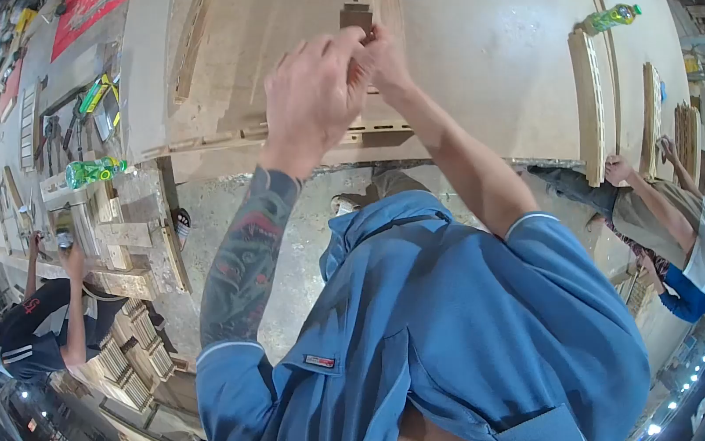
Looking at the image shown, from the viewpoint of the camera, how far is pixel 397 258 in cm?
37.5

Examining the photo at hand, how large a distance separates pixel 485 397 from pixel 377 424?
0.242ft

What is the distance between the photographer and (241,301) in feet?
0.806

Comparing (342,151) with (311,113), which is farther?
(342,151)

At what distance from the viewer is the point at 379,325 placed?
0.254m

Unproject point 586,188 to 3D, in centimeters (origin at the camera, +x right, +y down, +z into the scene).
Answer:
(101.3, -13.1, 83.1)

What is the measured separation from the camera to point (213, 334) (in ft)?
0.779

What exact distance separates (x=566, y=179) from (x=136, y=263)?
178.1 centimetres

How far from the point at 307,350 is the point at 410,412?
11.8 centimetres

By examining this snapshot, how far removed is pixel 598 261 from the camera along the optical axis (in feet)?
5.772

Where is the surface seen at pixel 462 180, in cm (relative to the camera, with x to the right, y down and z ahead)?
(14.2, -5.1, 32.6)

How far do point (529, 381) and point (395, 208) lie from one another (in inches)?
18.64

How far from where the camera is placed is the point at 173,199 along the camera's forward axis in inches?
51.45

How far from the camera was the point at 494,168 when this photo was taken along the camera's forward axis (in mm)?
297

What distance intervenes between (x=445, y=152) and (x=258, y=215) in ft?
0.792

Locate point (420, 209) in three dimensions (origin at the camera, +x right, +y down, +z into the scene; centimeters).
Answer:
(14.7, -2.4, 56.8)

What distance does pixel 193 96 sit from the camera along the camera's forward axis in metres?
0.481

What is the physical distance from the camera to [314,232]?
145.8 cm

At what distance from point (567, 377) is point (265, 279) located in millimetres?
285
